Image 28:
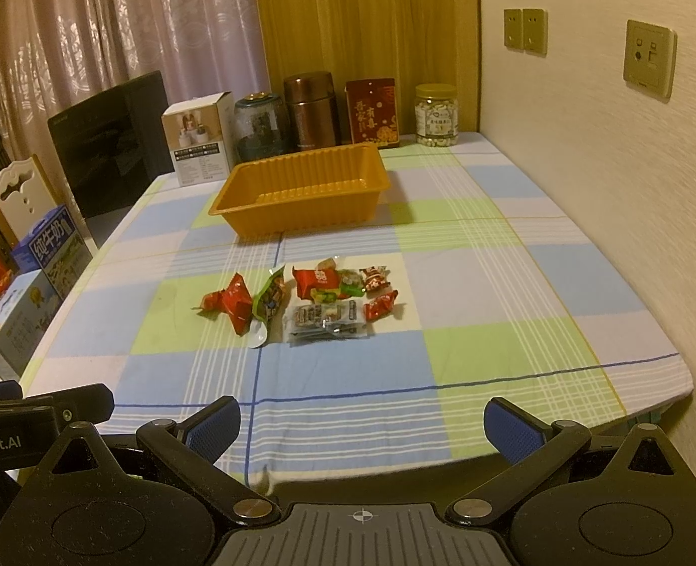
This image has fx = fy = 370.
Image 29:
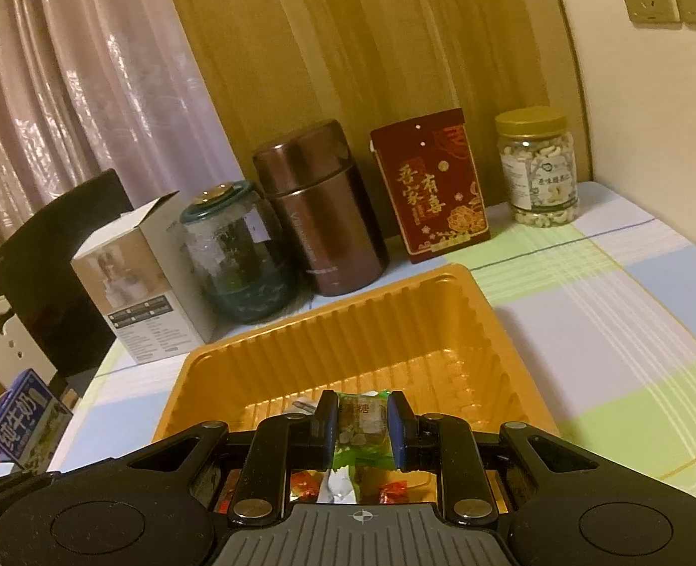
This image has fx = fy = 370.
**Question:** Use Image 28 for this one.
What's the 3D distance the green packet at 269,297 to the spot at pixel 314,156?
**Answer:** 14.5 inches

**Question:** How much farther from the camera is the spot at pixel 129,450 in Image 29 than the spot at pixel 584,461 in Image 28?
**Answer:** 10.5 inches

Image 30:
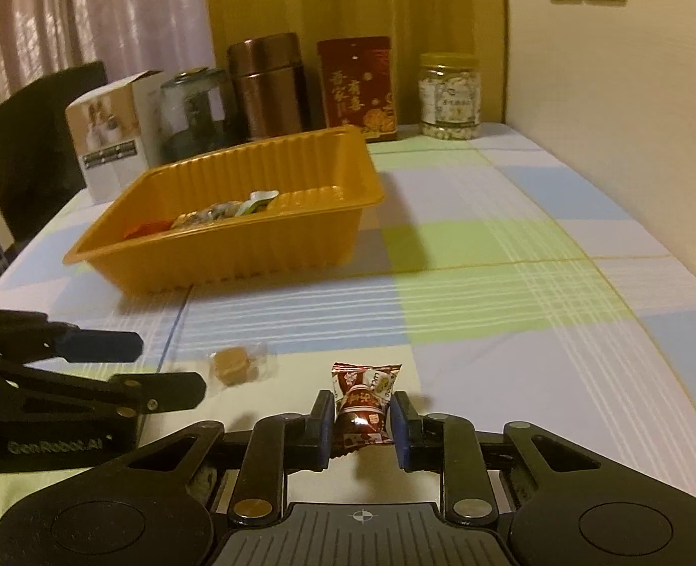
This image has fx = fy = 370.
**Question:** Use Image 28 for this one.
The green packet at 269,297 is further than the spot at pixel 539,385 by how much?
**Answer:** 4.2 inches

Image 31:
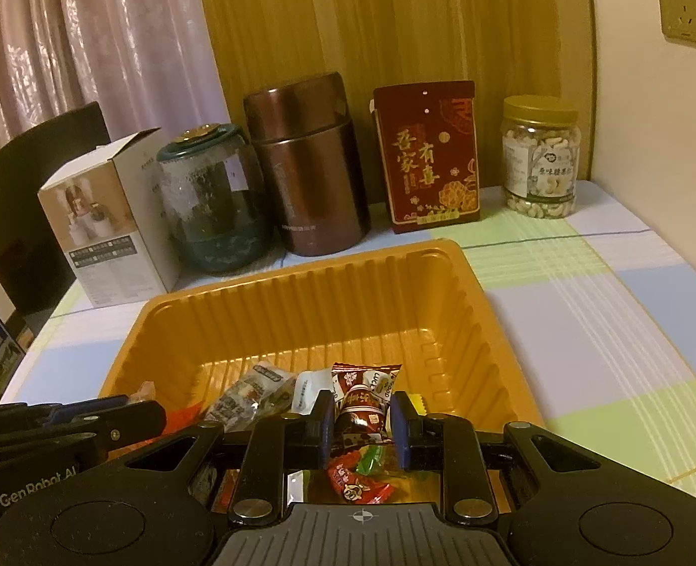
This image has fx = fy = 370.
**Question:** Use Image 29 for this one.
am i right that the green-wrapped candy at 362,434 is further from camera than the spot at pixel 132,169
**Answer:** No

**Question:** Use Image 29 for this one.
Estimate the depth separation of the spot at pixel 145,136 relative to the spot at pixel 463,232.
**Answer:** 30.3 inches

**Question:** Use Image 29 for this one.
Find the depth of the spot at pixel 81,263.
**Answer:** 15.5 inches

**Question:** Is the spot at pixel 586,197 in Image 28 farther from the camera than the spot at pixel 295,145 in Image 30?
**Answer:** Yes

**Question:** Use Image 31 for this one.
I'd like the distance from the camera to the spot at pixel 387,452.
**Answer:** 7.9 inches

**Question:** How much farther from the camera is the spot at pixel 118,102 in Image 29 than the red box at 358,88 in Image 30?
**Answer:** 25.3 inches

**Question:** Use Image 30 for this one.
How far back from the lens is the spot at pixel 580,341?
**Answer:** 8.4 inches

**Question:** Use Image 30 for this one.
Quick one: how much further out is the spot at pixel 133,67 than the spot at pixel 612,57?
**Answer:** 33.6 inches

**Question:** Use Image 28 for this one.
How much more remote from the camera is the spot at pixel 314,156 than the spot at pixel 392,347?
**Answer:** 12.1 inches

